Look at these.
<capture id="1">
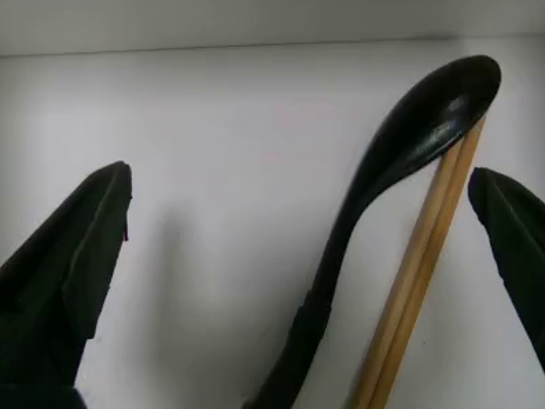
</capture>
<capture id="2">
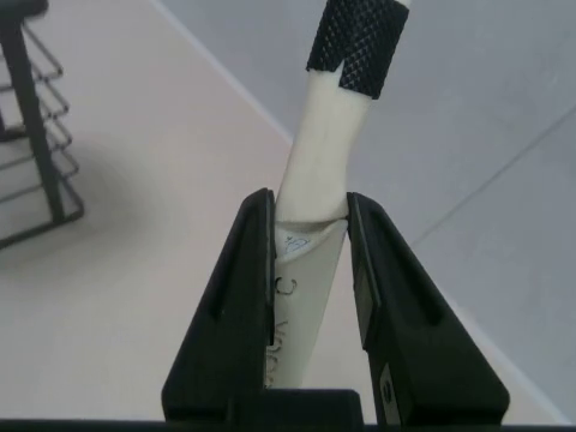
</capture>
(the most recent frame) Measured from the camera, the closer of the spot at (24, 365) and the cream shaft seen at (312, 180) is the cream shaft seen at (312, 180).
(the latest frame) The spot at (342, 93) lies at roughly 4.0 inches from the camera.
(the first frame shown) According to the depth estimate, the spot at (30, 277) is 3.2 inches from the camera.
